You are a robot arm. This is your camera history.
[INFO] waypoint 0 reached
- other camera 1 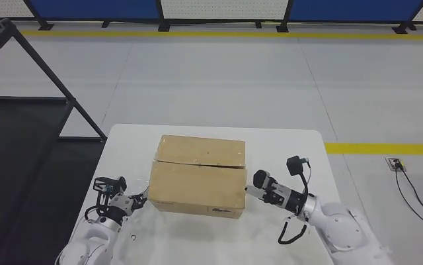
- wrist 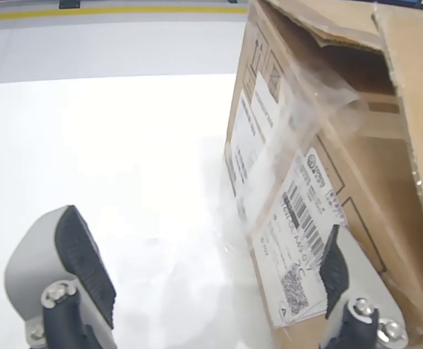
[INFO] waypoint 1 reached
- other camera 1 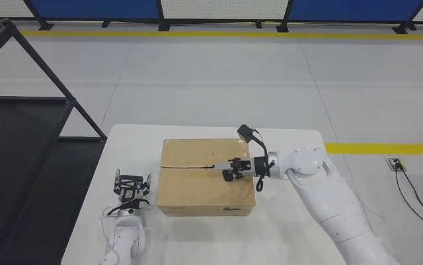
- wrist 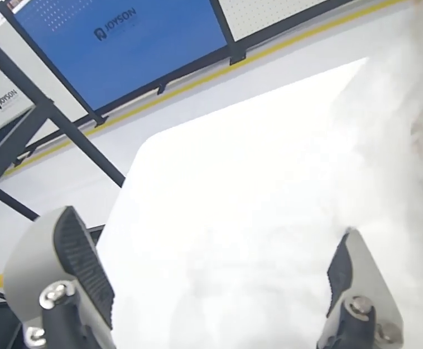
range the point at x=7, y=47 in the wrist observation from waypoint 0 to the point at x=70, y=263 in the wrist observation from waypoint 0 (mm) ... 2116
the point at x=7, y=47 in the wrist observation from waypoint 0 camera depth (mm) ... 1650
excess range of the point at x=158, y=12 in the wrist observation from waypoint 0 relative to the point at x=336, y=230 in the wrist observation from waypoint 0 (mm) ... 1962
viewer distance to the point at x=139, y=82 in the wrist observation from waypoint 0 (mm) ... 405
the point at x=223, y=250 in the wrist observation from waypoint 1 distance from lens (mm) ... 218
